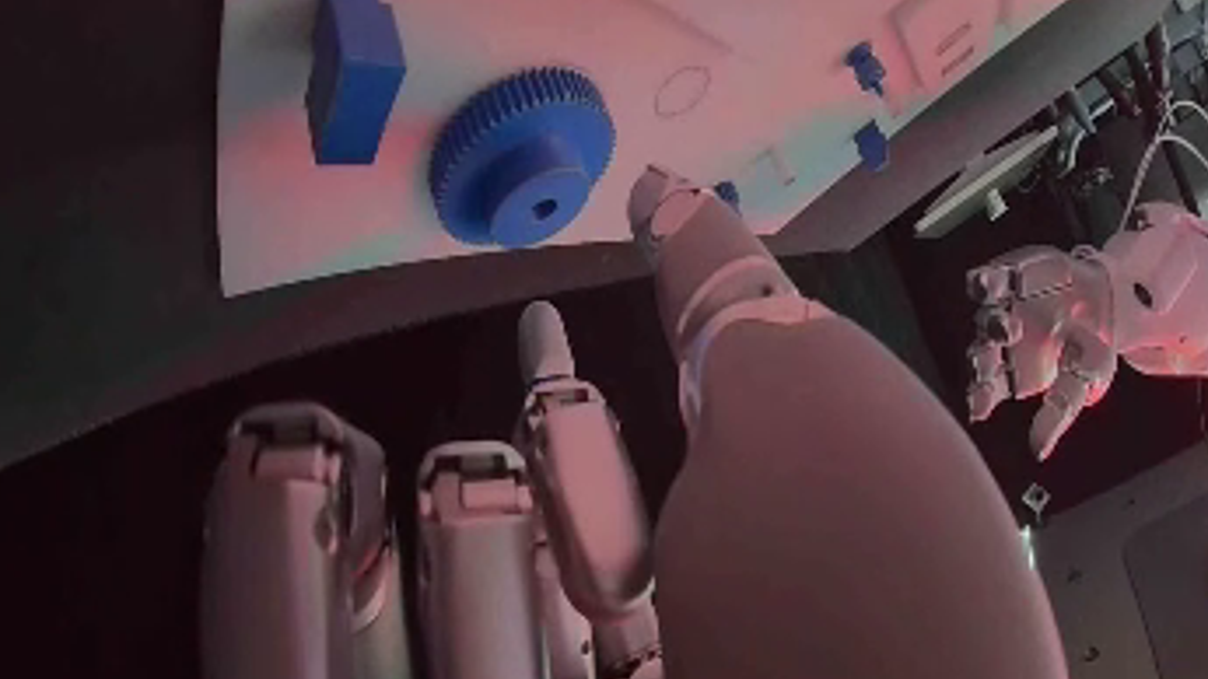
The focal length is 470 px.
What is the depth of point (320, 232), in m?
0.13
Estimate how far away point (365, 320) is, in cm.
19.6
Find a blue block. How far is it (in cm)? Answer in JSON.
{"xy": [355, 64], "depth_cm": 6.3}
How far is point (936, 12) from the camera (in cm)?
17.2
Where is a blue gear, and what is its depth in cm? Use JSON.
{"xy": [519, 152], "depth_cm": 12.8}
